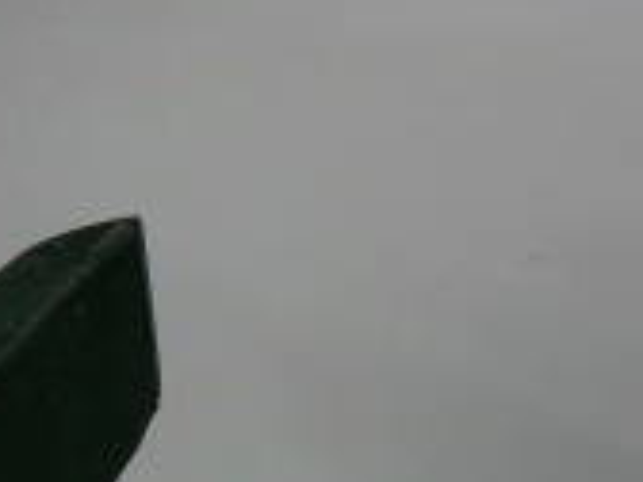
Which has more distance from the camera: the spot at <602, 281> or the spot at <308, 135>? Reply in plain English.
I'd go with the spot at <308, 135>.
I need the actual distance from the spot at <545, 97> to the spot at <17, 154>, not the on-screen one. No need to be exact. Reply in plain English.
Just about 0.20 metres.
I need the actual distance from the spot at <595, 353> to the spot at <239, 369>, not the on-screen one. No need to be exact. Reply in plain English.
roughly 0.10 metres
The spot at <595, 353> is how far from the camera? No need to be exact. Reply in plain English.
It's 0.23 metres away.
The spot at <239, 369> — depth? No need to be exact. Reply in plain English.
0.25 metres.
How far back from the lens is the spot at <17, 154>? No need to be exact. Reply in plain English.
Close to 0.34 metres.
